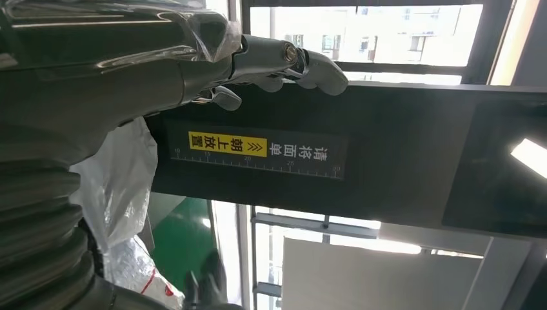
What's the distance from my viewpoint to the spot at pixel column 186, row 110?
26.3 cm

